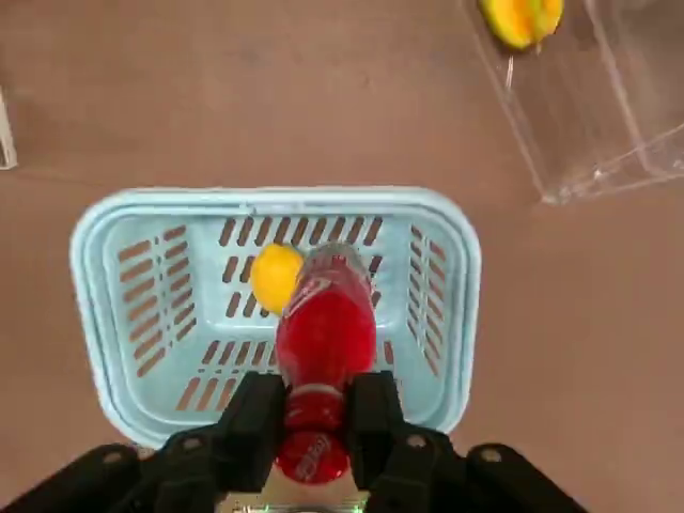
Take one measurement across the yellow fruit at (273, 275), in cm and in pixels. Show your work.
True size ≈ 7.6 cm
Edges: (263, 308), (284, 245)
Apparent size = √((284 - 263)² + (308 - 245)²) = 66 px
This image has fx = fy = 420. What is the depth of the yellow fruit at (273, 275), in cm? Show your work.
Depth = focal length × true size / apparent size = 420 × 7.6 / 66 = 48.4 cm
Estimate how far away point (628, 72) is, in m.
0.443
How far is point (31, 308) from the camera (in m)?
0.525
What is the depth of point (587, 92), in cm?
44.9
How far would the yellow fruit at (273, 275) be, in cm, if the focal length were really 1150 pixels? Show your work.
Depth = focal length × true size / apparent size = 1150 × 7.6 / 66 = 132.4 cm
